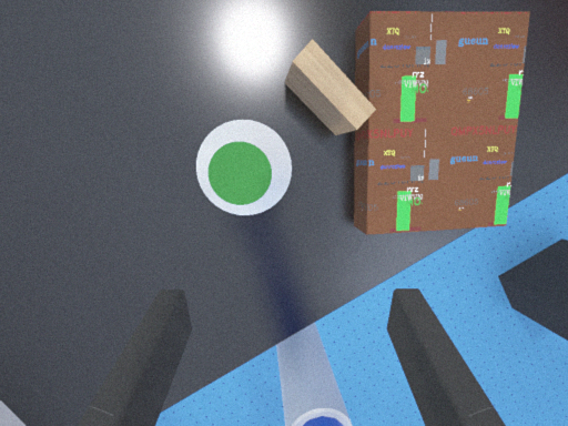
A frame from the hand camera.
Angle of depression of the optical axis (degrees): 78
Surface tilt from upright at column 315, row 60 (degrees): 90
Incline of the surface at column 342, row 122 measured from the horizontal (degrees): 89
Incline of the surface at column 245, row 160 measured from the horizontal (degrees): 0
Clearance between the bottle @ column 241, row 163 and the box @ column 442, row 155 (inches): 4
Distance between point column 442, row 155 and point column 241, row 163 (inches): 10
